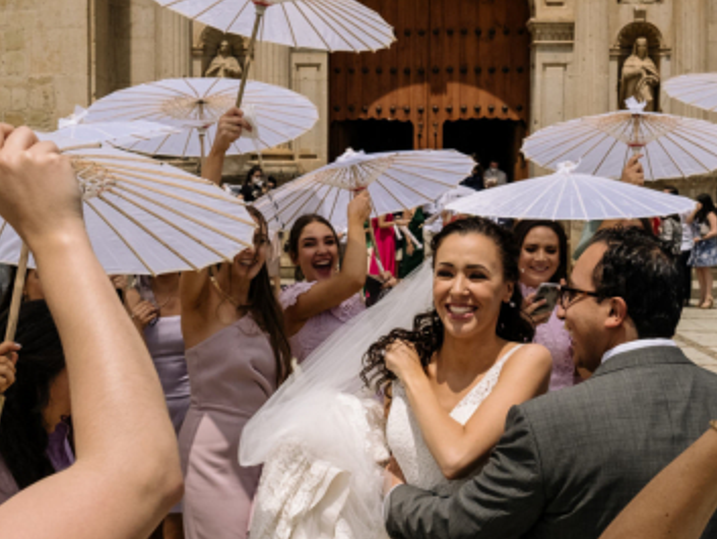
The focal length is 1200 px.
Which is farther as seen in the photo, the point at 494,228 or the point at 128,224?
the point at 494,228

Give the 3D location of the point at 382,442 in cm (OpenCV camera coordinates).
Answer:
(7, 52, 358)

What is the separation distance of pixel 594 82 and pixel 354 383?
47.4 feet

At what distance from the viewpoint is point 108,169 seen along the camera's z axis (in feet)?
8.67

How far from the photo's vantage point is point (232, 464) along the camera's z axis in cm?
458

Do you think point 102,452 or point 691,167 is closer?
point 102,452

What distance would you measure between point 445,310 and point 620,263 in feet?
2.53

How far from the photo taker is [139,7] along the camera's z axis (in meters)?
17.6

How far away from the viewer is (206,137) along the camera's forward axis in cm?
764

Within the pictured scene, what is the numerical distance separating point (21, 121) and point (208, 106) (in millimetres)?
10549

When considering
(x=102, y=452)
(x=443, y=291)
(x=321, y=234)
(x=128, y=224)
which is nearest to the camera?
(x=102, y=452)

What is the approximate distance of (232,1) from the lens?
5943 mm

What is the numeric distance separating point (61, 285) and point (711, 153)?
6183mm

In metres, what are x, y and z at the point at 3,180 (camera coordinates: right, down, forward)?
(-0.36, -0.09, 1.21)

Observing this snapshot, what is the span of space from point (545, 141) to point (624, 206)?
8.04 ft

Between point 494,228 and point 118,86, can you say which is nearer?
point 494,228

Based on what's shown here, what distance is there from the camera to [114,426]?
1.14 meters

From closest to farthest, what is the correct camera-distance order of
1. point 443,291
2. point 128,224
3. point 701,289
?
point 128,224 → point 443,291 → point 701,289

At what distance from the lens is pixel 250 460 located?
368cm

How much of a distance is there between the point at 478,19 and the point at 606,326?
15743mm

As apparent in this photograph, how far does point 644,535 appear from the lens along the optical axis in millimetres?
1515

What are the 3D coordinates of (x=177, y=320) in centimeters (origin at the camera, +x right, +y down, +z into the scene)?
(-83, 23, 551)

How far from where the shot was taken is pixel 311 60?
17.4 m
